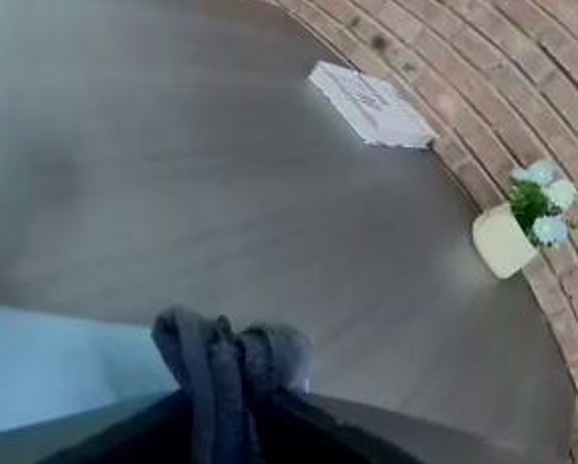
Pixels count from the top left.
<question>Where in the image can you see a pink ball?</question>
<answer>This photo doesn't show any pink ball.</answer>
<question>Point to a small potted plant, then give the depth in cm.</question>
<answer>(x=510, y=230), 44.1 centimetres</answer>
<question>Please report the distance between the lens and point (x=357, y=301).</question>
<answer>around 26.2 centimetres</answer>
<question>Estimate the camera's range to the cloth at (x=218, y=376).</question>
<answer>around 9.3 centimetres</answer>
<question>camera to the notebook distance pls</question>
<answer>around 10.0 centimetres</answer>
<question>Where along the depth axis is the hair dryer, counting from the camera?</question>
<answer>I'd need a view that shows the hair dryer, and this one doesn't.</answer>
